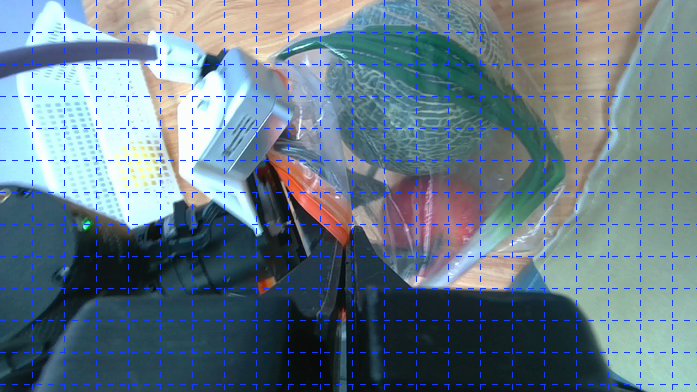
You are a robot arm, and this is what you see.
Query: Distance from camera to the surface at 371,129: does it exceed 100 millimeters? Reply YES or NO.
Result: YES.
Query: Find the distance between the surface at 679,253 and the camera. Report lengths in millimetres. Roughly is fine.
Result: 149 millimeters.
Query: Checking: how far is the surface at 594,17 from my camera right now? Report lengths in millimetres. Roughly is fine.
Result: Somewhere near 227 millimeters.
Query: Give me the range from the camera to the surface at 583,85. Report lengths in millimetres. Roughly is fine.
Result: Somewhere near 237 millimeters.
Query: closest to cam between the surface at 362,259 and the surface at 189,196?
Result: That would be the surface at 362,259.
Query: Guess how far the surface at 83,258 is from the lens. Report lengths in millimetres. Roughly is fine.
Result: Its depth is about 127 millimeters.
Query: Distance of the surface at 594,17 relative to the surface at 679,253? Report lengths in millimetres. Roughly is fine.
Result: 163 millimeters
